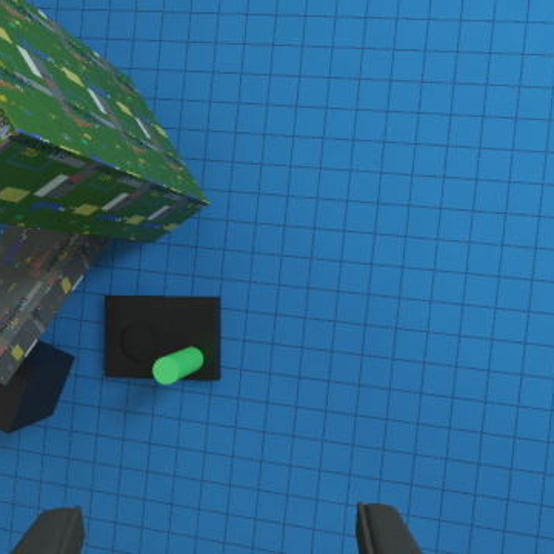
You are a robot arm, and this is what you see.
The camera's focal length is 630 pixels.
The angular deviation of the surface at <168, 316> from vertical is 90°.
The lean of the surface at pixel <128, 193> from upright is 0°.
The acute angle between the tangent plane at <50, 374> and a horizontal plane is 90°.
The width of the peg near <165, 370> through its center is 1.6 centimeters.
